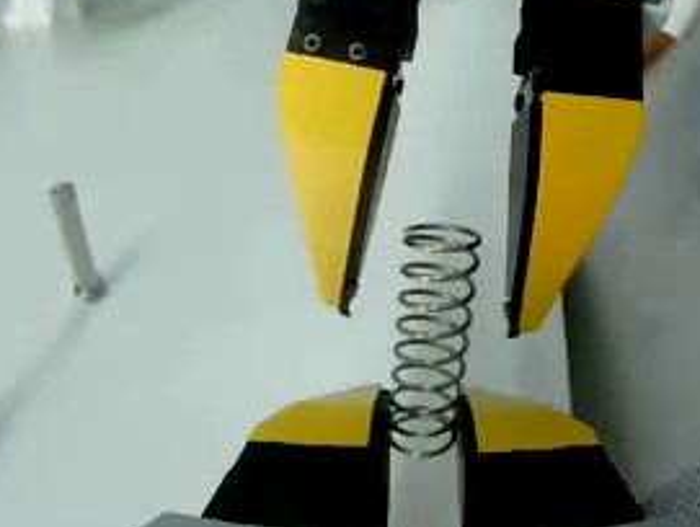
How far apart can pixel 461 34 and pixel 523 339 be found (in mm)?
462

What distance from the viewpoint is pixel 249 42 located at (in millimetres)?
519

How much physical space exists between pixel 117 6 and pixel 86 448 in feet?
2.019

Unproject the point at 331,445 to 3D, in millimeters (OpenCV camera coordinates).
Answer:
(-4, 32, 92)

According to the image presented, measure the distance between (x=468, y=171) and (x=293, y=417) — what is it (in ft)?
0.928

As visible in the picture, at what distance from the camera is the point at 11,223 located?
0.907 ft

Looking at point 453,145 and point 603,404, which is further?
point 453,145

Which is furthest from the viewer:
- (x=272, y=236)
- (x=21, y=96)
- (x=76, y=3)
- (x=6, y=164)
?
(x=76, y=3)

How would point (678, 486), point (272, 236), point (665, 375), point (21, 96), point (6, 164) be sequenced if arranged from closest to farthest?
point (678, 486) → point (665, 375) → point (272, 236) → point (6, 164) → point (21, 96)

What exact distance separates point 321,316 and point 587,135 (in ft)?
0.574

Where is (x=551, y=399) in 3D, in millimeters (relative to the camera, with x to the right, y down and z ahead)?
(83, 60, 216)

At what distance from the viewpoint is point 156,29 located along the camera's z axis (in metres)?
0.539

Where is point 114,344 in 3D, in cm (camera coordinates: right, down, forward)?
(-10.3, 3.9, 22.5)

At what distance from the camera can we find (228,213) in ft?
0.998

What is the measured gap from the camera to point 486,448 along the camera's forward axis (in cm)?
9.1

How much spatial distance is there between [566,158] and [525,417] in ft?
0.163

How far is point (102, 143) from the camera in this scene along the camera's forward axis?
0.349 m

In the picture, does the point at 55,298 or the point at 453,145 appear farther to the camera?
the point at 453,145

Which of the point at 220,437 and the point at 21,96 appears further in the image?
the point at 21,96

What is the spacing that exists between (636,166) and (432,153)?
0.478ft

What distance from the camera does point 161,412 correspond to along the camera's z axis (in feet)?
0.669

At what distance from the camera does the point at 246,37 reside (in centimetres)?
53.4

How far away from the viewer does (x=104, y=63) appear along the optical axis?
458 mm
